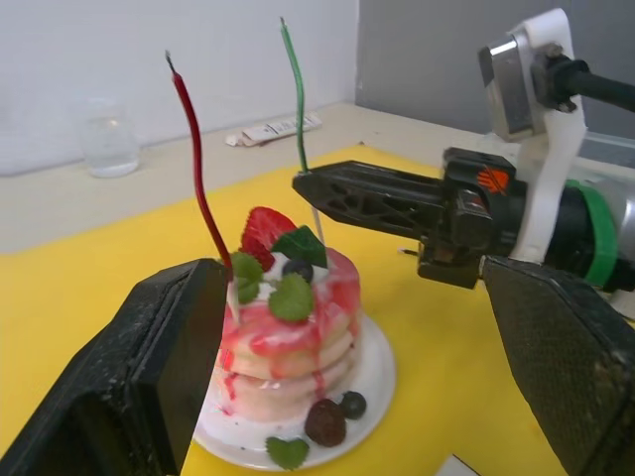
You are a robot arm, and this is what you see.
Could you estimate how far the point at <355, 64> is from the camera in inches? -> 34.8
Could you estimate how far the point at <252, 354> is from the camera in inches? -> 6.6
If I drew a straight line from the point at <355, 64> to the point at <309, 330>, how long would it be in inches? -> 32.9
